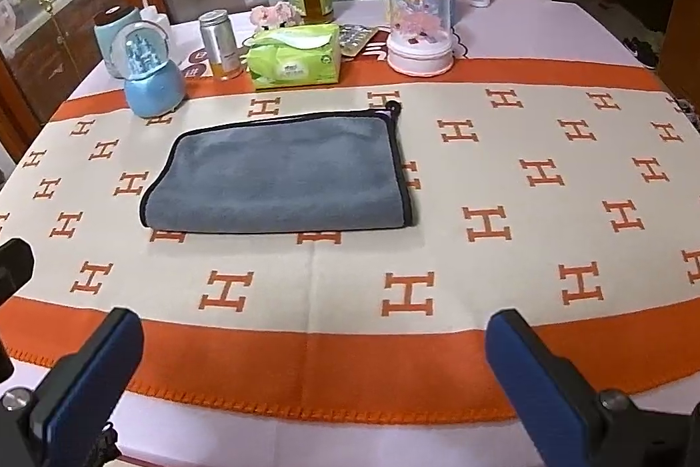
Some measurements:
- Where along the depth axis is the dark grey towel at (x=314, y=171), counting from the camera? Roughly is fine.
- around 466 mm
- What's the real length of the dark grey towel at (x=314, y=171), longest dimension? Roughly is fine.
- around 299 mm
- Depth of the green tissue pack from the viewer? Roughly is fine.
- around 574 mm
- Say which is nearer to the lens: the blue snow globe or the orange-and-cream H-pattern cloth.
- the orange-and-cream H-pattern cloth
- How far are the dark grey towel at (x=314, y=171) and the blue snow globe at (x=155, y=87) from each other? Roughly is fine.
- around 310 mm
